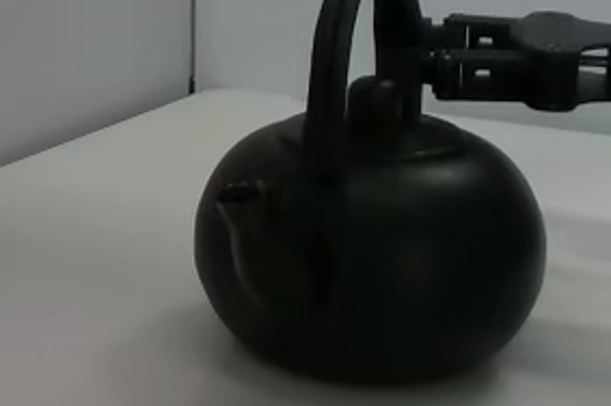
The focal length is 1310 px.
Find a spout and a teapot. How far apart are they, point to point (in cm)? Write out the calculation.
Spout: pixel (275, 273), depth ≈ 45.5 cm
Teapot: pixel (372, 240), depth ≈ 46.2 cm
Gap in the image plane ≈ 3.6 cm
Depth gap = 46.2 - 45.5 = 0.7 cm
Distance = sqrt(gap in the image plane^2 + depth gap^2) = sqrt(3.6^2 + 0.7^2) = 3.7 cm
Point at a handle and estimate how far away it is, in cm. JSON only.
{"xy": [400, 33], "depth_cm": 52.5}
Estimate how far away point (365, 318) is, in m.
0.465
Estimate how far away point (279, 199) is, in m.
0.451
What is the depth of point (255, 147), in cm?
50.5
